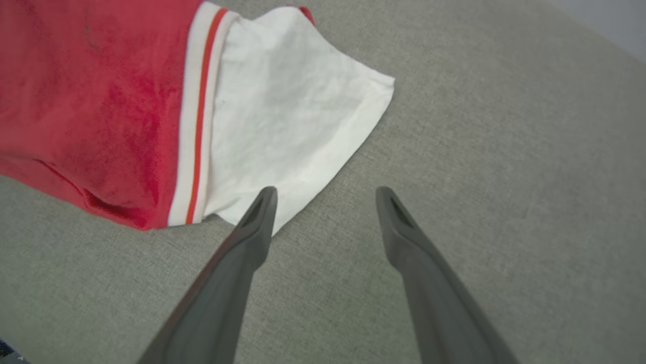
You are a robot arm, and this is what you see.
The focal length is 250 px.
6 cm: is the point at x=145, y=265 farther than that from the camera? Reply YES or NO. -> YES
